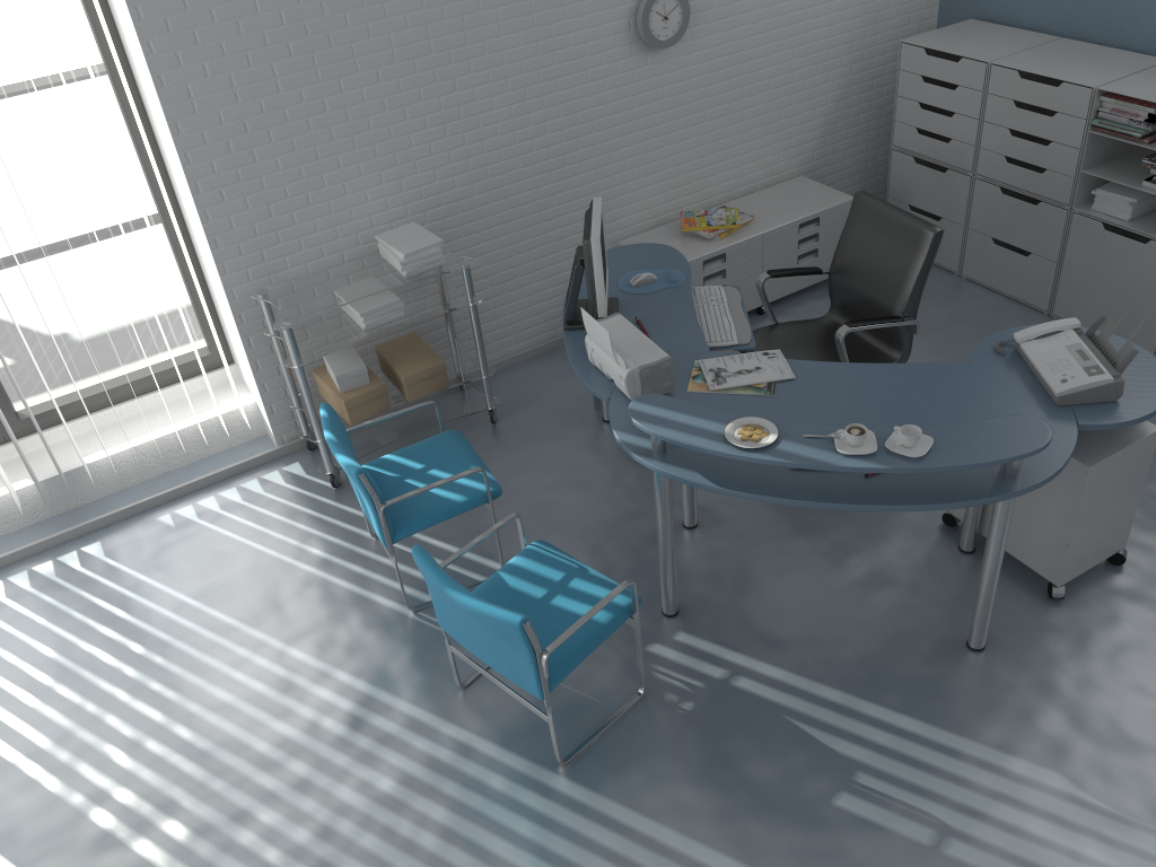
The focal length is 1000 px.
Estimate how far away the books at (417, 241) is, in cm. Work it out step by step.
Edges: (384, 234), (443, 242)
Physical size ≈ 25.6 cm
Size in the image = √((443 - 384)² + (242 - 234)²) = 60 px
Depth = focal length × physical size / size in the image = 1000 × 25.6 / 60 = 426.7 cm
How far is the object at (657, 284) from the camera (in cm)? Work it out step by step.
Edges: (618, 287), (686, 276)
Physical size ≈ 28.7 cm
Size in the image = √((686 - 618)² + (287 - 276)²) = 69 px
Depth = focal length × physical size / size in the image = 1000 × 28.7 / 69 = 415.9 cm
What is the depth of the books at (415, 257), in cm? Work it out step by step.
Edges: (379, 252), (443, 255)
Physical size ≈ 27.7 cm
Size in the image = √((443 - 379)² + (255 - 252)²) = 64 px
Depth = focal length × physical size / size in the image = 1000 × 27.7 / 64 = 432.8 cm
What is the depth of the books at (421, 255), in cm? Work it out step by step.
Edges: (379, 248), (441, 253)
Physical size ≈ 26.9 cm
Size in the image = √((441 - 379)² + (253 - 248)²) = 62 px
Depth = focal length × physical size / size in the image = 1000 × 26.9 / 62 = 433.9 cm
